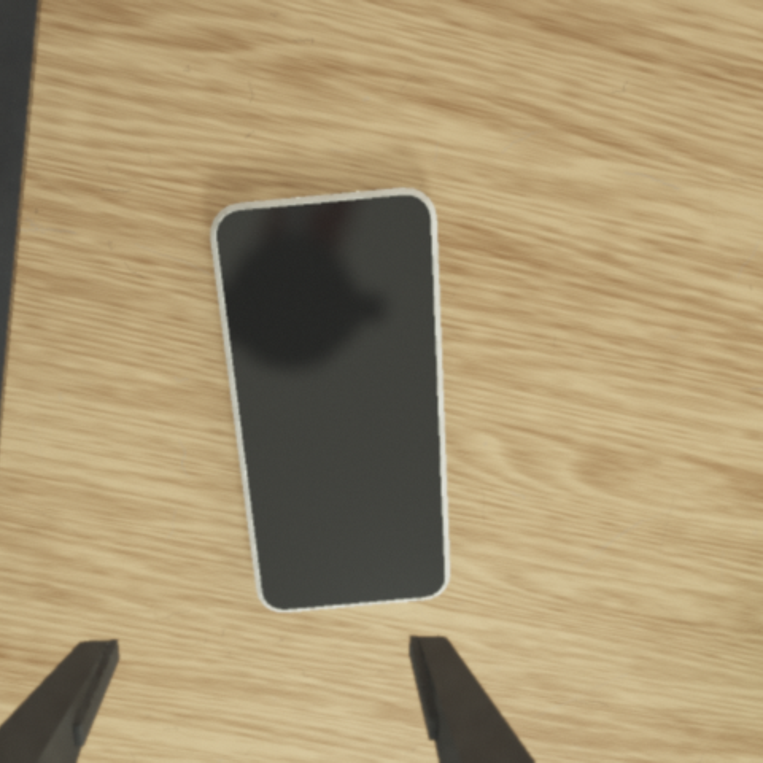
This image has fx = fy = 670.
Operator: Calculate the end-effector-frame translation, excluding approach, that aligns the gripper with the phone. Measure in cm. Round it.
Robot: Right: 2 centimeters and up: 1 centimeter.
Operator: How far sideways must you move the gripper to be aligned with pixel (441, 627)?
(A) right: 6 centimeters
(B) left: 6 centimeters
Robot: (A) right: 6 centimeters
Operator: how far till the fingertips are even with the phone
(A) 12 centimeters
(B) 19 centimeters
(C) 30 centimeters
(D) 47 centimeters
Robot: (A) 12 centimeters
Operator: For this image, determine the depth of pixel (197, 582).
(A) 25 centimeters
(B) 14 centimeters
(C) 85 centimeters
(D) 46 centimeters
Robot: (A) 25 centimeters
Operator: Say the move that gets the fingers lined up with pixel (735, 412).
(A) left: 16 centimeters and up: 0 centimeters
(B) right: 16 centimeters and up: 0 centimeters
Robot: (B) right: 16 centimeters and up: 0 centimeters
